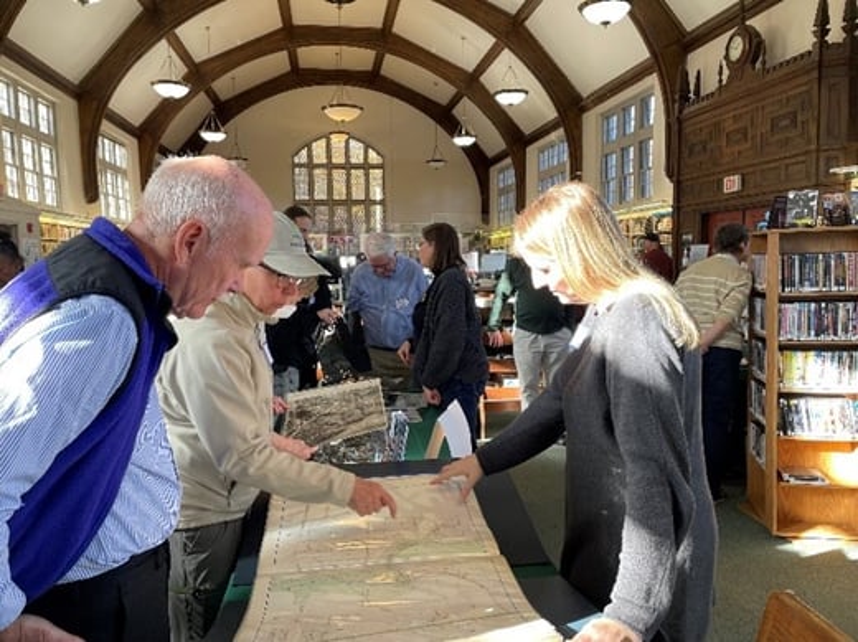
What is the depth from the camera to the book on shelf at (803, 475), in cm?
397.5
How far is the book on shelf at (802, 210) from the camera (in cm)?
382.4
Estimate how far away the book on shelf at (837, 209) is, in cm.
374.4
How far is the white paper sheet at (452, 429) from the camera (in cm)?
206.4
